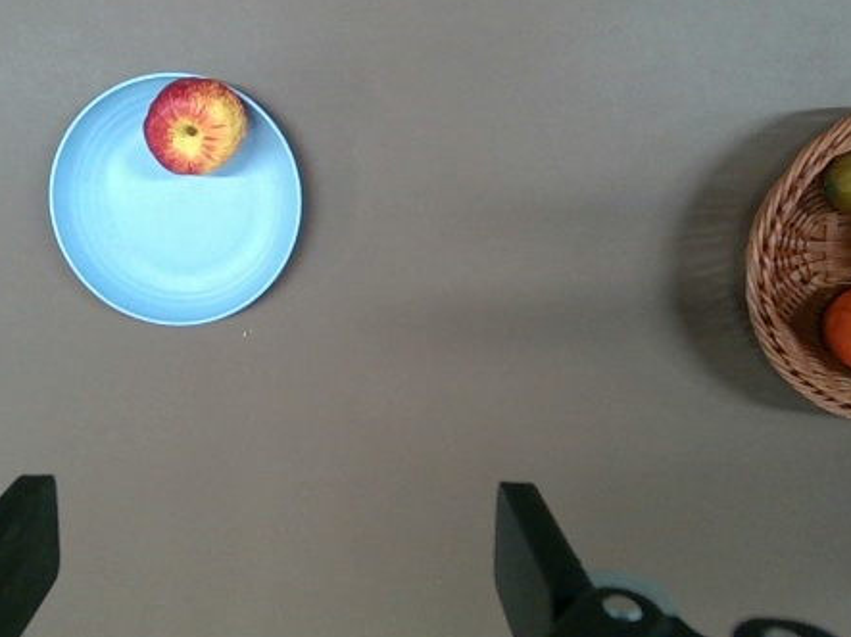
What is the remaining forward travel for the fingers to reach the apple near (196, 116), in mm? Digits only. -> 372
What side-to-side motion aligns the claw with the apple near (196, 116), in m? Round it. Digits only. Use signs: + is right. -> -0.08
